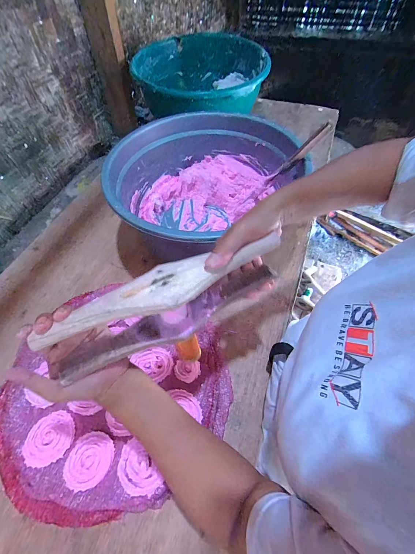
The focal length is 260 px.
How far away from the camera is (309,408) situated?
0.261 metres

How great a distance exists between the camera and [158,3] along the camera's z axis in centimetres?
103.2

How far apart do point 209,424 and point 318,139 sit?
533 millimetres

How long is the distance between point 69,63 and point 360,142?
6.675 feet

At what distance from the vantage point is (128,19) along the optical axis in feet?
2.989

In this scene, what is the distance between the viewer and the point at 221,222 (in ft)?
2.166

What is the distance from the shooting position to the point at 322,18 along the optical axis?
1.565 meters

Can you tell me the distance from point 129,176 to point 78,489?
22.97 inches

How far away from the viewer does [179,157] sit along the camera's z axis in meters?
0.703

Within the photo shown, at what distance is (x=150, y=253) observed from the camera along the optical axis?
63.0 cm

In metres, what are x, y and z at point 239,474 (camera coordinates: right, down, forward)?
(0.037, 0.227, 0.301)

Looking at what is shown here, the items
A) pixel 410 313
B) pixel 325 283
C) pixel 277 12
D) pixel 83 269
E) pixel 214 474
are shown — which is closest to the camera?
pixel 410 313

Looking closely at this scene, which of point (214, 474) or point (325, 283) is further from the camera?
point (325, 283)

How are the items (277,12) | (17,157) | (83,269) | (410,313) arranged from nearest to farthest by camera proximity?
(410,313)
(83,269)
(17,157)
(277,12)

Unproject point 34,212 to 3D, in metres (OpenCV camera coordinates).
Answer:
(-0.549, -0.205, 0.830)

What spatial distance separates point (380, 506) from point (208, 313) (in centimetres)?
22.0

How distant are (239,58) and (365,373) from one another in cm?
105.7

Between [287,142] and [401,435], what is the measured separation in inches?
22.81

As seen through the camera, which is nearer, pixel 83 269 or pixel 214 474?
pixel 214 474

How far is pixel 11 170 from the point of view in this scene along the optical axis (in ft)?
2.419

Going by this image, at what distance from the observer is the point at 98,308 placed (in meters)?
0.274

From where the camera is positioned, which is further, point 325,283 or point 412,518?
point 325,283

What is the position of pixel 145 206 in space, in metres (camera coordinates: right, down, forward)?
(-0.159, -0.181, 0.673)
